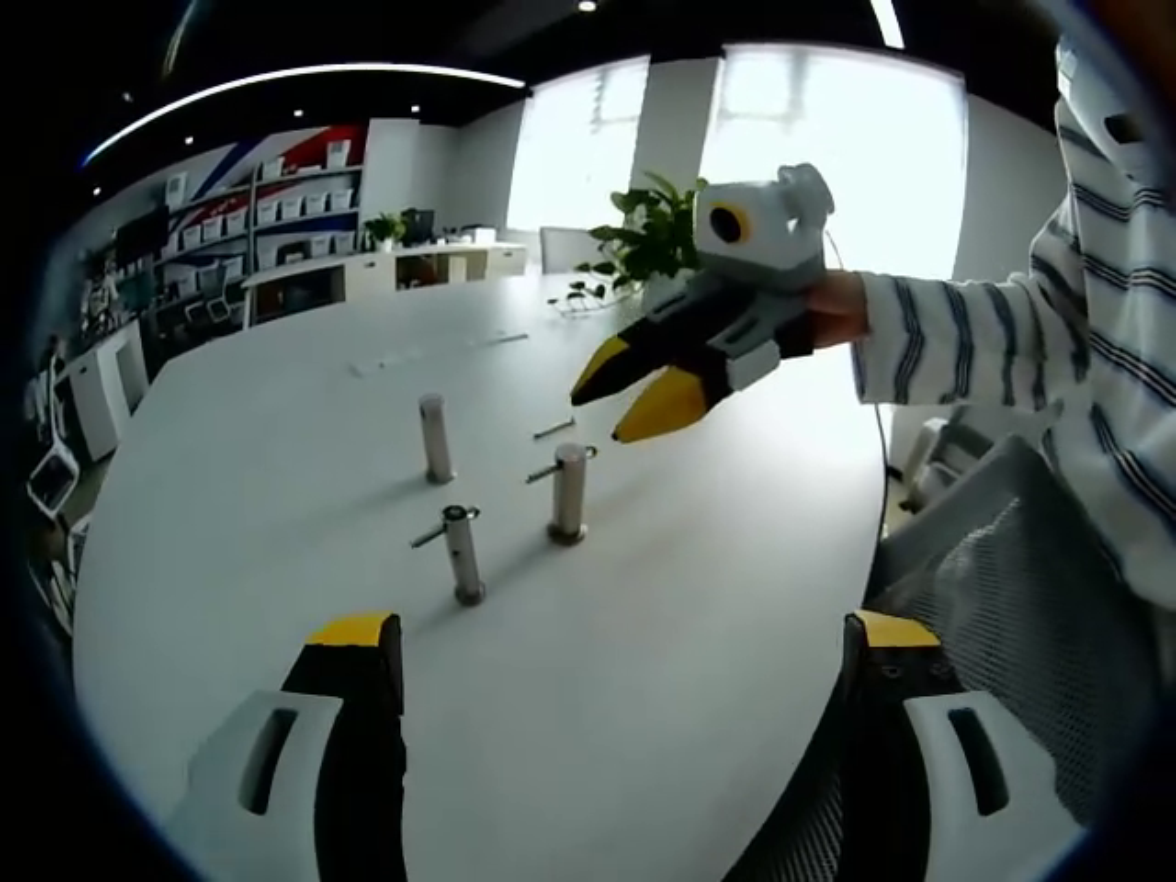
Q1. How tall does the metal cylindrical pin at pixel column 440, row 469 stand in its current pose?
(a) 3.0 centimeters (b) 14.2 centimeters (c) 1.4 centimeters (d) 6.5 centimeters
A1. (d) 6.5 centimeters

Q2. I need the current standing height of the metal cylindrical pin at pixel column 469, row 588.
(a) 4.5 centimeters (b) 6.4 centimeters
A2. (b) 6.4 centimeters

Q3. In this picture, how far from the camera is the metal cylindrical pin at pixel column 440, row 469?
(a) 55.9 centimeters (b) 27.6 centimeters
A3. (b) 27.6 centimeters

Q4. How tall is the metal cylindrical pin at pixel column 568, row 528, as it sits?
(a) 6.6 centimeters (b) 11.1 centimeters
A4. (a) 6.6 centimeters

